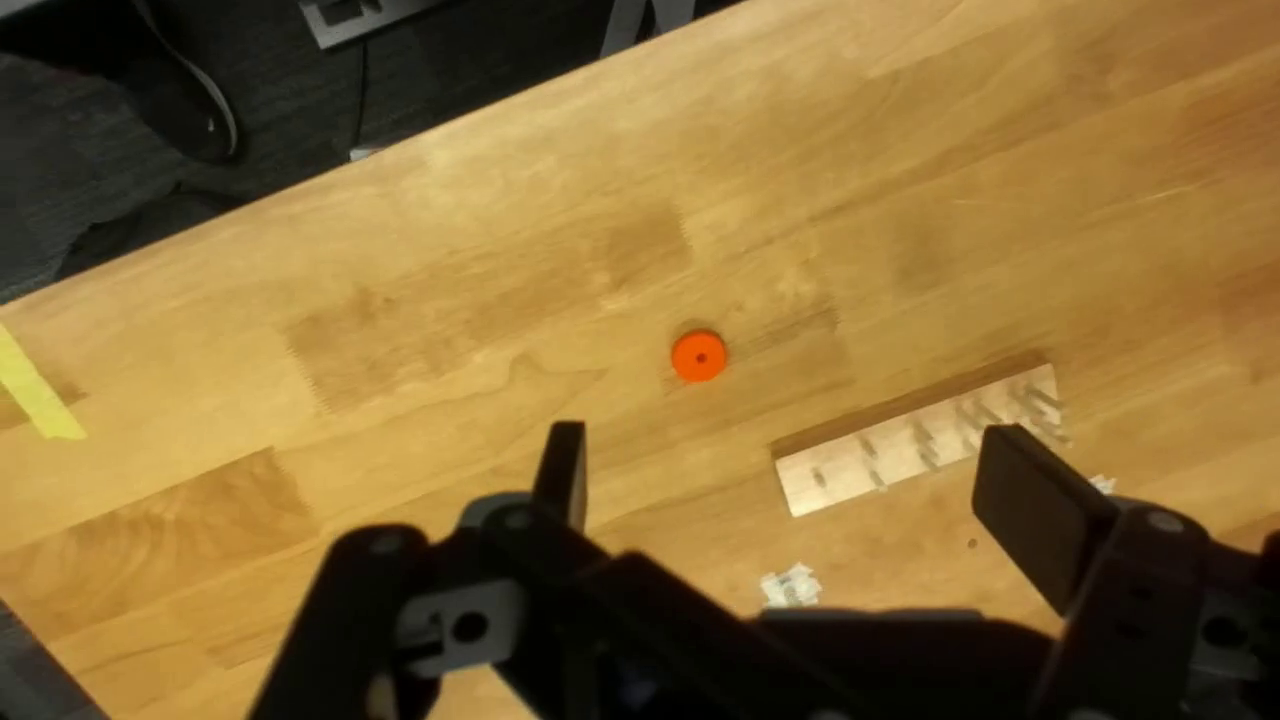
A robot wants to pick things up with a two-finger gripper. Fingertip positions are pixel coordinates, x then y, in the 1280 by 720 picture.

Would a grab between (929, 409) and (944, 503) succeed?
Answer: No

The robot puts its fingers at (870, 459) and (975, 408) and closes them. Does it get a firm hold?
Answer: No

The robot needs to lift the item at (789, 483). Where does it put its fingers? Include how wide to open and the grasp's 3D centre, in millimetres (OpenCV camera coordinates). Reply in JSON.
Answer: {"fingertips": [[900, 387], [922, 486]], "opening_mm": 88, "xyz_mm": [201, 56, 550]}

